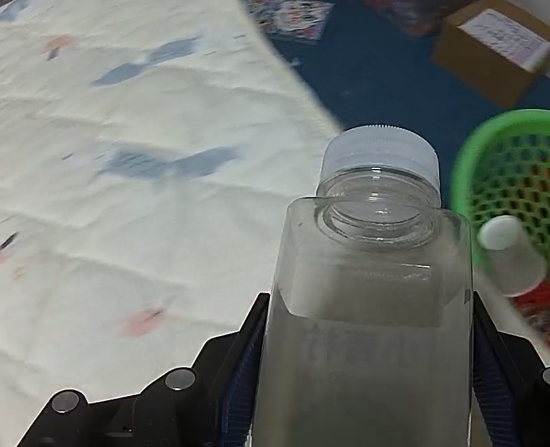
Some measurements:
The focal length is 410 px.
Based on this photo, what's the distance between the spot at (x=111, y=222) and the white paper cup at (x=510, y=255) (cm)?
39.2 cm
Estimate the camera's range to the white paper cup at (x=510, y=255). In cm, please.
39.2 cm
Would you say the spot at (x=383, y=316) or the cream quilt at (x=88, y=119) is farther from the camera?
The cream quilt at (x=88, y=119)
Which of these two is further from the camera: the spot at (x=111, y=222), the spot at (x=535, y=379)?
The spot at (x=111, y=222)
